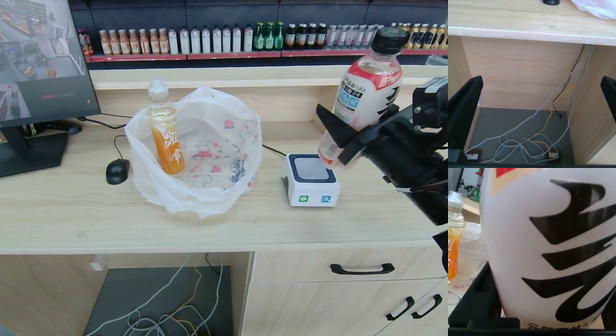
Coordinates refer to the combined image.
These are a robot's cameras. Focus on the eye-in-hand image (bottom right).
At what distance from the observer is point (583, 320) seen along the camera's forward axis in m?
0.075

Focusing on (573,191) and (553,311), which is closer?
(573,191)

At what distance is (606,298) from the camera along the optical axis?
0.070 metres

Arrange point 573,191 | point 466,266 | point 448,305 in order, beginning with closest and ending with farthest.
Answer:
point 573,191
point 448,305
point 466,266

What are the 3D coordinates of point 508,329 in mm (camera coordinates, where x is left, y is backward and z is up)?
(9, -57, -29)

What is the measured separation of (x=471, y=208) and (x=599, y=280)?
58.5cm

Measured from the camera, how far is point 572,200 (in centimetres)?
4.7

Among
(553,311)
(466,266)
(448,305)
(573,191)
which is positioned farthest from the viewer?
(466,266)

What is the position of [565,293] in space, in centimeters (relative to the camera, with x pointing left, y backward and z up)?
(-1.4, -6.3, -1.7)

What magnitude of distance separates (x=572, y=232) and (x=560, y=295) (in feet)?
0.091

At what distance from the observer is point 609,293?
6.9 centimetres

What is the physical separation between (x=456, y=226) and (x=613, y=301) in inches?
14.44

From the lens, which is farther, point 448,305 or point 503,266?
point 448,305

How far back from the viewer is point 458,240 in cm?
38.5

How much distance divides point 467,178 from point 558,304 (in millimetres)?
3273

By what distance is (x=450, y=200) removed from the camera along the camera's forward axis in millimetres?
345

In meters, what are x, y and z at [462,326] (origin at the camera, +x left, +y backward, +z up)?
(0.029, -0.065, -0.031)

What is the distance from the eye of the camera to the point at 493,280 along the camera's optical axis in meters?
0.089

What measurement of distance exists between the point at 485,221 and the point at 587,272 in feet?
0.144

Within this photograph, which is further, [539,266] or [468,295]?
[468,295]

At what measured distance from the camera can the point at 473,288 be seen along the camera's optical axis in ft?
0.270

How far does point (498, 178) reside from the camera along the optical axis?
0.171 ft

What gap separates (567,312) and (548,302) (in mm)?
11
